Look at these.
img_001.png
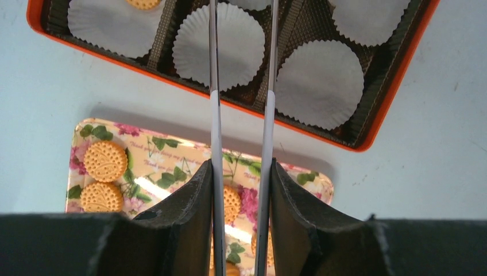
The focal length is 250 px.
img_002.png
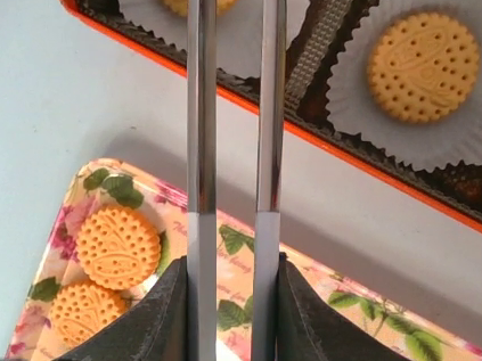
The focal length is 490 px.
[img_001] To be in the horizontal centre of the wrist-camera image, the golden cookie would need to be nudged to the right.
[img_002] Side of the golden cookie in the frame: right.
